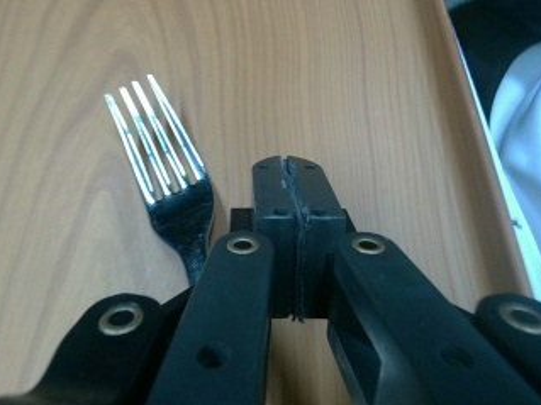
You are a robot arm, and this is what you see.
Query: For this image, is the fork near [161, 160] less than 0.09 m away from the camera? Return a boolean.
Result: False
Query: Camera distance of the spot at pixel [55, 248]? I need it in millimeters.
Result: 127 mm
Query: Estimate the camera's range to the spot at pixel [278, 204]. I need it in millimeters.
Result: 87 mm
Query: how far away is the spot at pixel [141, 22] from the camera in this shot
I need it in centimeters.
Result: 16.1 cm
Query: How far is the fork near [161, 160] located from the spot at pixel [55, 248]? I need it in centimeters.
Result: 4.9 cm
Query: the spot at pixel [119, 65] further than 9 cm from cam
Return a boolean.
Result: True
